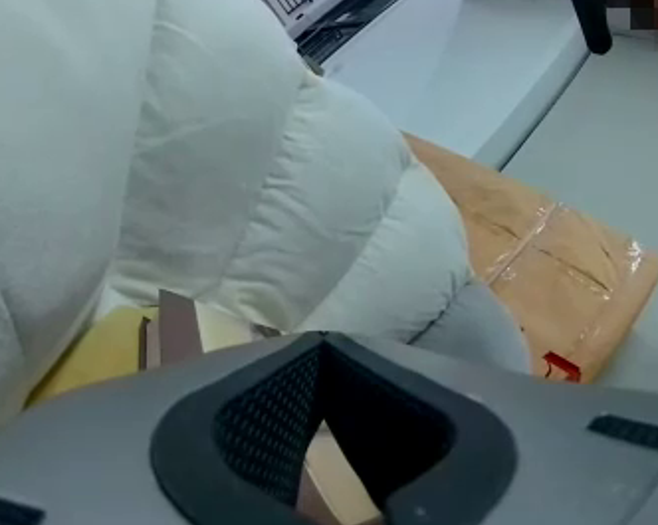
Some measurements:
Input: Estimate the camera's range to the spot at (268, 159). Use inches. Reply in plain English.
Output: Roughly 11 inches from the viewpoint.
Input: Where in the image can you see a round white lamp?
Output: I don't see any round white lamp in this image.
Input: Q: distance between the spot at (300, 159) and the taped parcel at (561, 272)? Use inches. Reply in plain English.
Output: Roughly 34 inches in a straight line.
